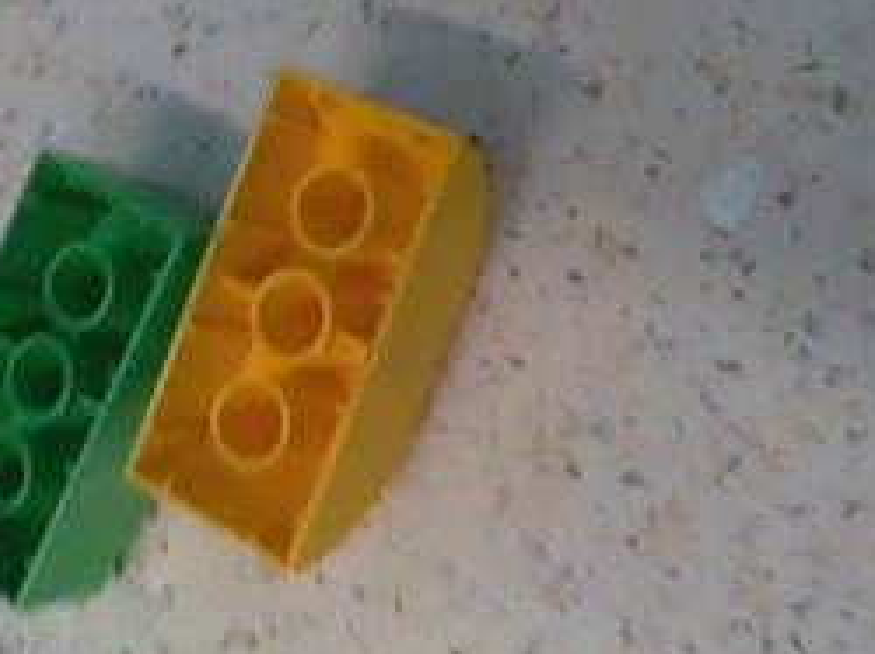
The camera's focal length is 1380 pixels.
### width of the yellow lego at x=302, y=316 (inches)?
The estimated width of the yellow lego at x=302, y=316 is 1.4 in.

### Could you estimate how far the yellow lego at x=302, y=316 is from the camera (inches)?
In camera coordinates, the yellow lego at x=302, y=316 has a depth of 7.7 in.

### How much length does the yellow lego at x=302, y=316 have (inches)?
The estimate for the length of the yellow lego at x=302, y=316 is 2.5 in.

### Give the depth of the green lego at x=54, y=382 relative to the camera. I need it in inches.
From the lens, the green lego at x=54, y=382 is about 8.4 in away.

